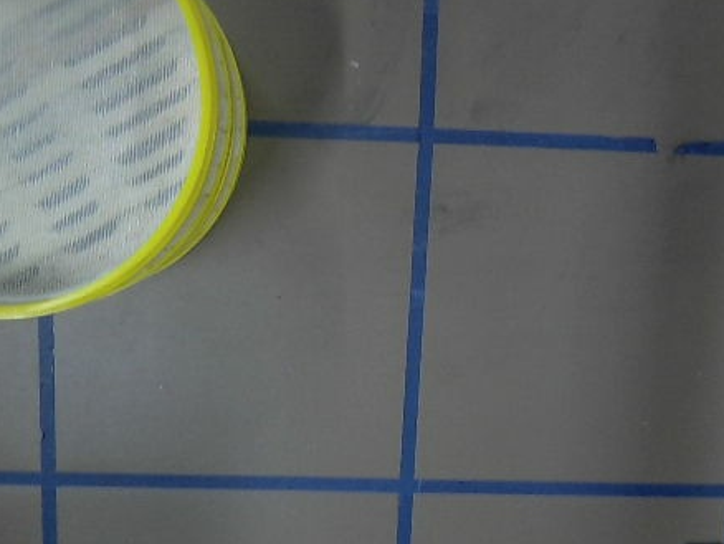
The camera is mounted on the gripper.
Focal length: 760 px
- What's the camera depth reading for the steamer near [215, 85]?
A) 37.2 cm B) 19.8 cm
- A
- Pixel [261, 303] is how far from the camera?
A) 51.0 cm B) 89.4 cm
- A
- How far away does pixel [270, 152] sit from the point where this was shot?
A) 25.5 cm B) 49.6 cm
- B
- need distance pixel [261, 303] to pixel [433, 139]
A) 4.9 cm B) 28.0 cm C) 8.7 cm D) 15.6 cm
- D
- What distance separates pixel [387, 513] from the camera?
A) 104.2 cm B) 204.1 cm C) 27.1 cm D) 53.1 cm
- D
